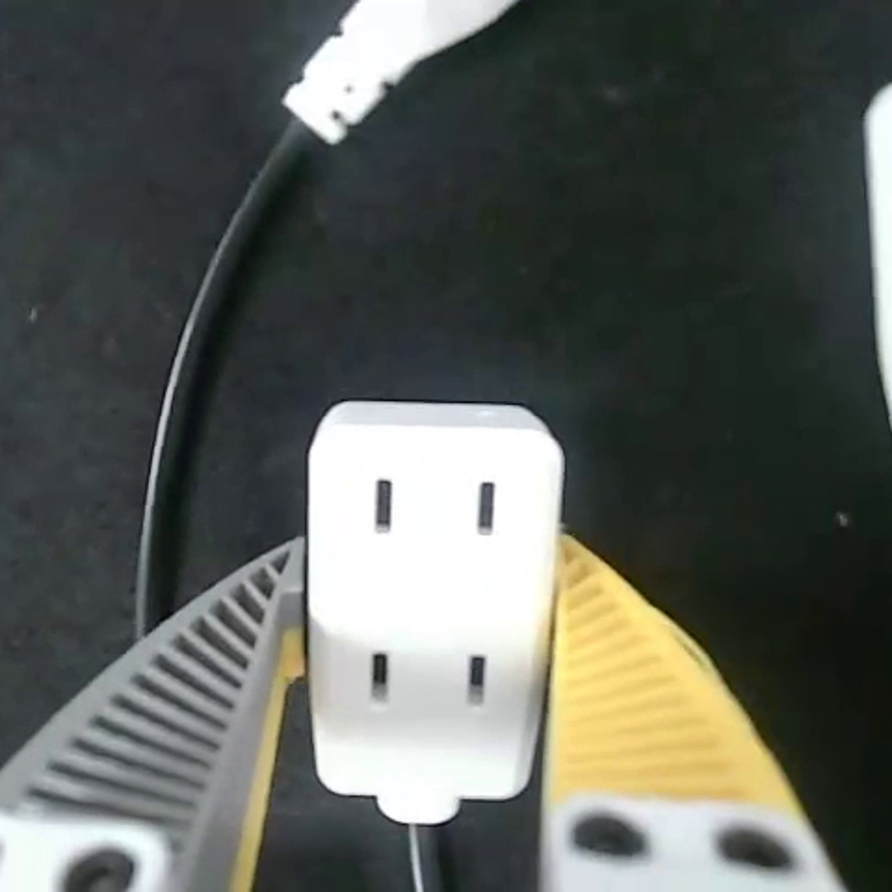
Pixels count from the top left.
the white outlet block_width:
3.2 cm
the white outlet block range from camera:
11.0 cm
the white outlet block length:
5.7 cm
